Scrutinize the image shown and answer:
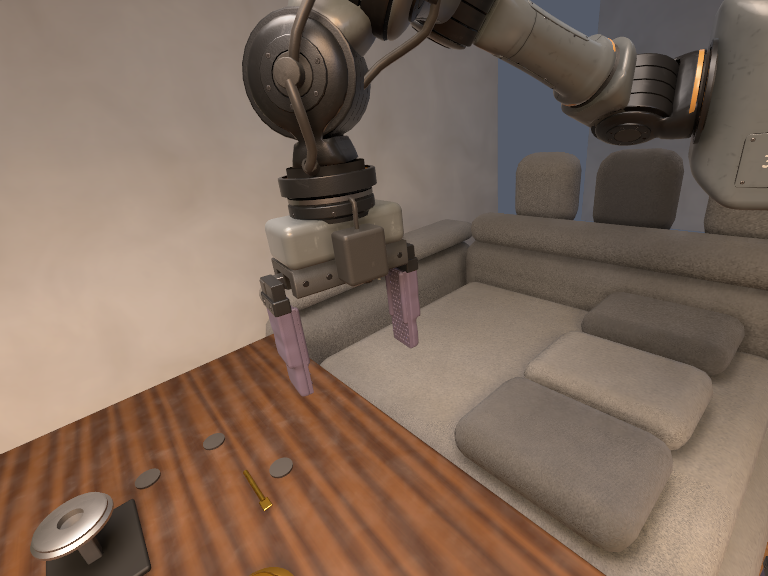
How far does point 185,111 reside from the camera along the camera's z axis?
5.306 ft

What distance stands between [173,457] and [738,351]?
6.251ft

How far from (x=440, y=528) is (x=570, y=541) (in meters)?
0.46

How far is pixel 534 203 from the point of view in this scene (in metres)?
2.03

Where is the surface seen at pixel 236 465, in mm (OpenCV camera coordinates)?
(-317, 382, 808)

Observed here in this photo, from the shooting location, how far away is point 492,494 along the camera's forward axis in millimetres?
677

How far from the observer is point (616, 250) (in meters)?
1.67

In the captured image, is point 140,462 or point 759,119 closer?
point 759,119

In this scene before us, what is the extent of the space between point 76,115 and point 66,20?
0.31 meters

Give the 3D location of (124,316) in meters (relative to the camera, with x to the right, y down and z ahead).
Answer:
(-1.137, 0.125, 1.647)

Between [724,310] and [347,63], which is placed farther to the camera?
[724,310]

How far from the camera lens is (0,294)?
4.520 ft

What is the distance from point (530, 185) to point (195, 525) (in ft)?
6.57

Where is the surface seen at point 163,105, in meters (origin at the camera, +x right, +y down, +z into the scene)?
(-0.917, -0.759, 1.562)

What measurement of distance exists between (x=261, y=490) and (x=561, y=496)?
0.66m

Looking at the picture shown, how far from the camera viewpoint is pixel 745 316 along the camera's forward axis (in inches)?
54.33

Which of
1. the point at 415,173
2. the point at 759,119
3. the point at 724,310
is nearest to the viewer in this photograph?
the point at 759,119

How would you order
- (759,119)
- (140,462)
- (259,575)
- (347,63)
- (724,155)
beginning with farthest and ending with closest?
1. (140,462)
2. (259,575)
3. (724,155)
4. (759,119)
5. (347,63)

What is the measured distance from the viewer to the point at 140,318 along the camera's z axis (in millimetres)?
1688

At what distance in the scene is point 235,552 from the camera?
2.086 ft

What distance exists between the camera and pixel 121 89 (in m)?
1.46

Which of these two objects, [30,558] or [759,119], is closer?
[759,119]

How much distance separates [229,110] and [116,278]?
89.4 cm
